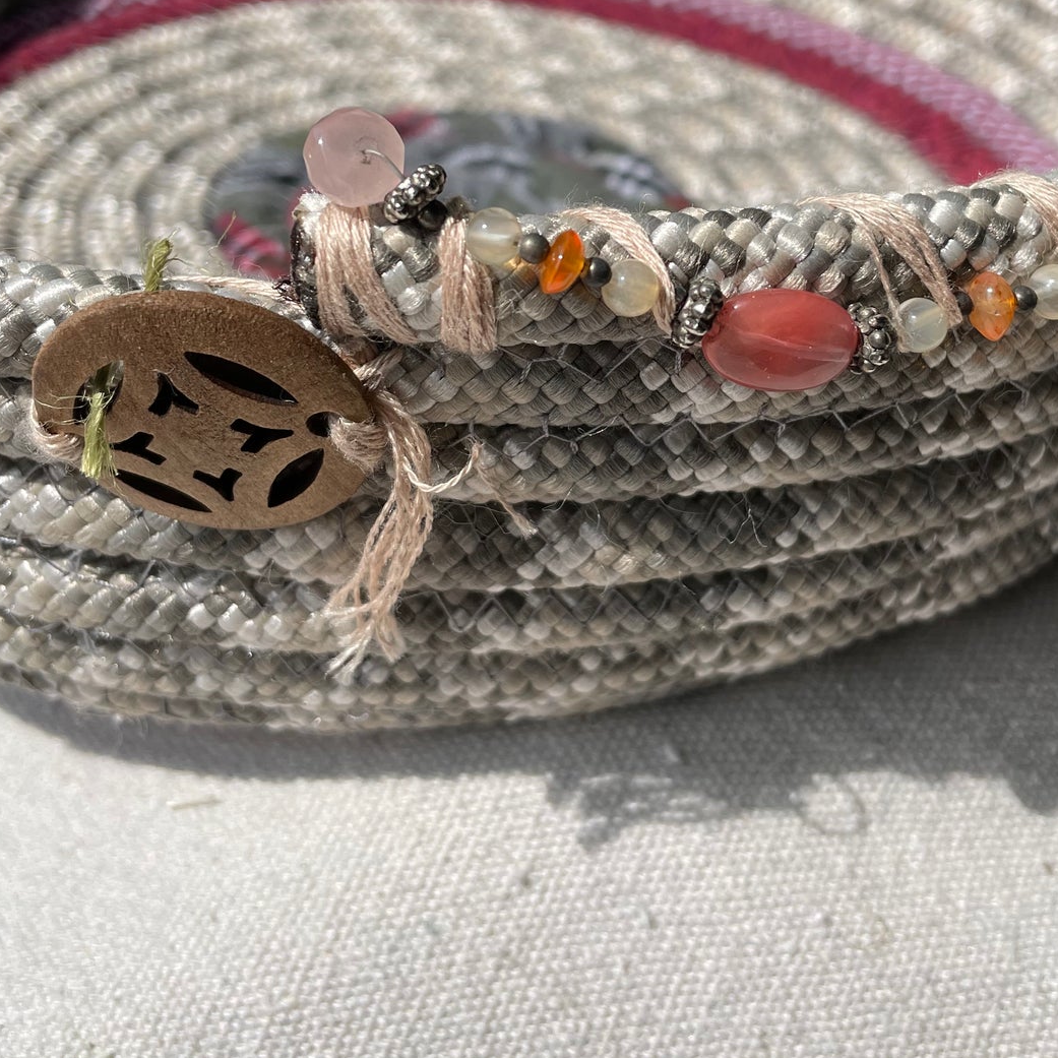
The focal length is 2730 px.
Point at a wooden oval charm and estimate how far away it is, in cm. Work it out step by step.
Location: (206, 408)
Edge pixels: (46, 345), (363, 474)
Size in pixels = √((363 - 46)² + (474 - 345)²) = 342 px
Actual size ≈ 2.9 cm
Distance from the camera = focal length · actual size / size in pixels = 2730 · 2.9 / 342 = 23.1 cm
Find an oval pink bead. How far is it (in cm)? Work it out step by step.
Location: (781, 340)
Edge pixels: (702, 343), (859, 338)
Size in pixels = √((859 - 702)² + (343 - 338)²) = 157 px
Actual size ≈ 1.4 cm
Distance from the camera = focal length · actual size / size in pixels = 2730 · 1.4 / 157 = 24.3 cm
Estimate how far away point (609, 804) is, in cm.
27.3
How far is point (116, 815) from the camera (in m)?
0.272
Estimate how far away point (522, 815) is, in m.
0.271
